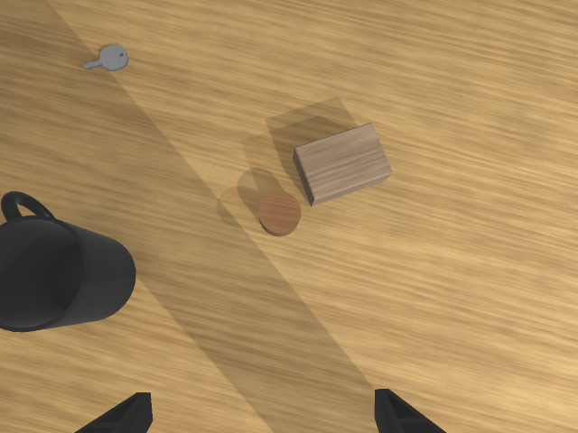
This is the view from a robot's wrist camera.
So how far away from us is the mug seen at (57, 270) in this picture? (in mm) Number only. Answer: 358
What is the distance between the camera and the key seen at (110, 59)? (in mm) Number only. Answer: 399
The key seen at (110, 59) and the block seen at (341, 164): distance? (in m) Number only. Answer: 0.252
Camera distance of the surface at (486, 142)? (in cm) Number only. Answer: 40.6
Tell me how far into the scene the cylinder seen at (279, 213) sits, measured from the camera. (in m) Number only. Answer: 0.358
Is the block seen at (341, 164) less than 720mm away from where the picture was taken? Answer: Yes.
